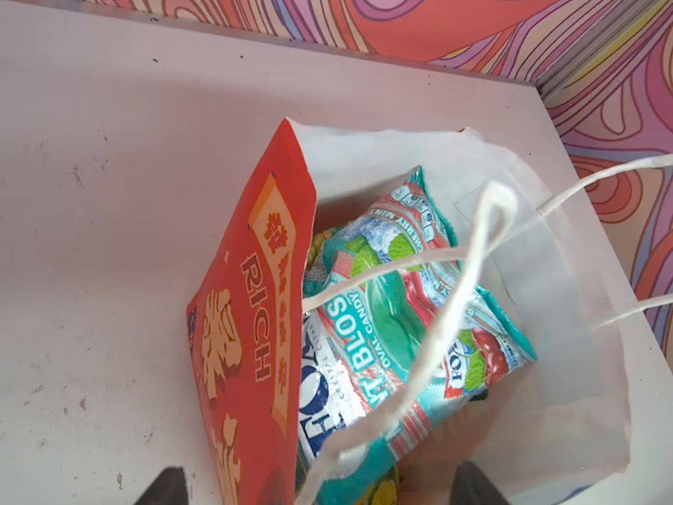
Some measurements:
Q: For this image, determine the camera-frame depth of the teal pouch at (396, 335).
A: 20.9 centimetres
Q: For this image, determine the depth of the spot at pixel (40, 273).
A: 34.3 centimetres
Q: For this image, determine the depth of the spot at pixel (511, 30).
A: 74.3 centimetres
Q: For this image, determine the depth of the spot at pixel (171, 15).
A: 53.5 centimetres
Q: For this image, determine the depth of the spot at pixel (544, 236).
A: 25.3 centimetres
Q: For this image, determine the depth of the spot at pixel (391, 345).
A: 20.5 centimetres
